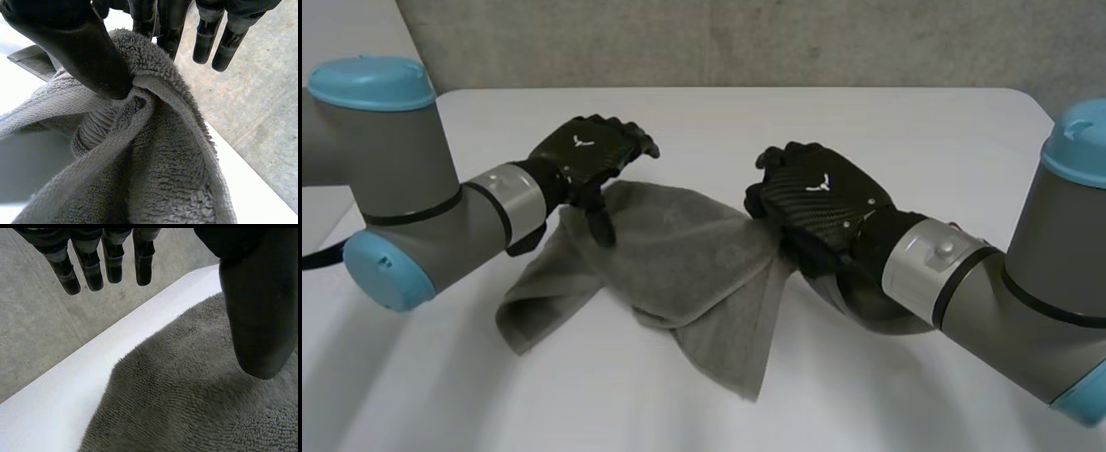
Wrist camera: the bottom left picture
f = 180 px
distance from camera to the worktop seen at [61, 405]? Answer: Approximately 13.6 in.
Is it the case that the surface at [183, 288] lies farther from the camera than the surface at [140, 329]? Answer: Yes.
depth from camera for the wall seen at [46, 312] Answer: Approximately 20.1 in.
Depth check: is the surface at [15, 294] in front of the surface at [68, 351] from the camera's point of view? Answer: Yes.
